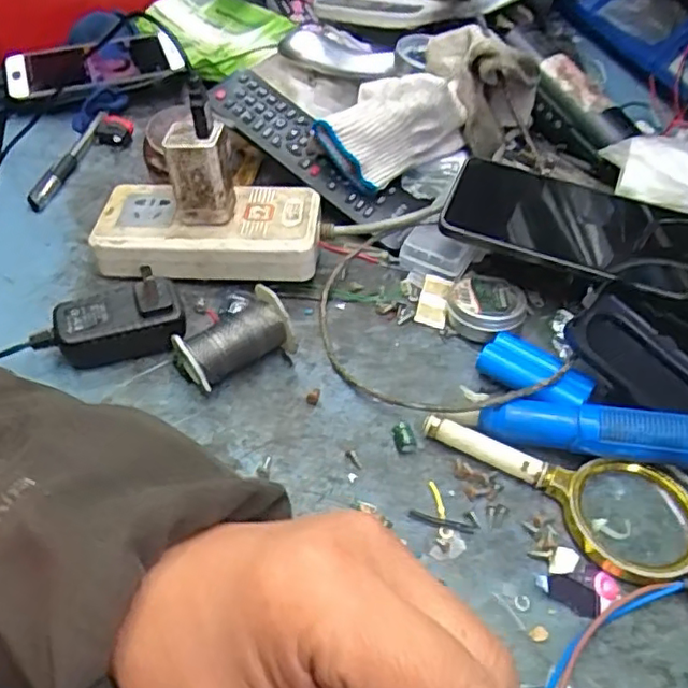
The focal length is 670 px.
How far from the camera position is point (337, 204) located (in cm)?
50.1

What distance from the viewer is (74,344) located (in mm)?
386

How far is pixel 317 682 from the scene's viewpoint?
0.16m

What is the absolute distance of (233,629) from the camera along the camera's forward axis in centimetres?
16.9

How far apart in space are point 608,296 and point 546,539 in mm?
149

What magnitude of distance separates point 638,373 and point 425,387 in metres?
0.13

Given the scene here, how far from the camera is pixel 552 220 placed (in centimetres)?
84.9

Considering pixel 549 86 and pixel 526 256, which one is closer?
pixel 526 256

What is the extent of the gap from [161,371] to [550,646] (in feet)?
0.84

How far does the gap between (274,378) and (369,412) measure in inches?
2.42

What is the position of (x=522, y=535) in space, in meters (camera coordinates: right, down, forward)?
(0.092, 0.099, 0.347)

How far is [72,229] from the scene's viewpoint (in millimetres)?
493

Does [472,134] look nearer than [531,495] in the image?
No

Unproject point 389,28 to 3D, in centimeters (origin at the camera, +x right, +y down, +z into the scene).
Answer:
(4.2, -28.9, 61.8)

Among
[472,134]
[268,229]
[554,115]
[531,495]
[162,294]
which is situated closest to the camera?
[531,495]

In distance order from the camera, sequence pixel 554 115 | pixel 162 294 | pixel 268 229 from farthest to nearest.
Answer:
pixel 554 115 → pixel 268 229 → pixel 162 294

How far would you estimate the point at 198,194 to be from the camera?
42.3 cm

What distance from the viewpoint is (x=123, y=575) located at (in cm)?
18.9

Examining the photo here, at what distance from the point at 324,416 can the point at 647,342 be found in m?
0.20

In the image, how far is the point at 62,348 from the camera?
0.39 metres

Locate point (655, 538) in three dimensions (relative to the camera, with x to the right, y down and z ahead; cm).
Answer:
(16.0, 10.0, 34.7)
